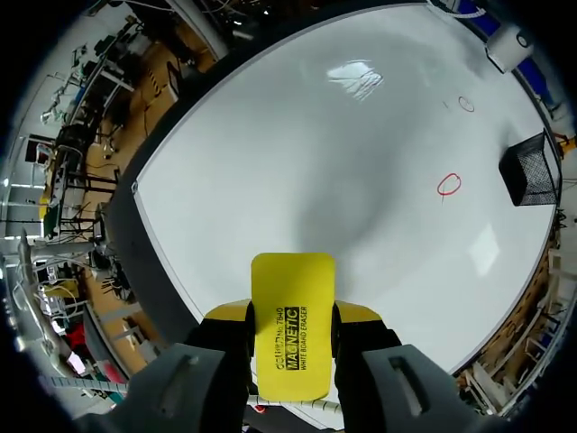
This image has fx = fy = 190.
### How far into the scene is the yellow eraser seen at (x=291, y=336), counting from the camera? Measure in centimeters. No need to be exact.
9cm

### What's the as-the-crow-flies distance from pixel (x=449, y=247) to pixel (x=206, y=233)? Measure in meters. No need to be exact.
0.29m

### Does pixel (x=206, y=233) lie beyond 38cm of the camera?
Nope

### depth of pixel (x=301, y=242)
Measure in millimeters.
192mm

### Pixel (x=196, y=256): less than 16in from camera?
Yep

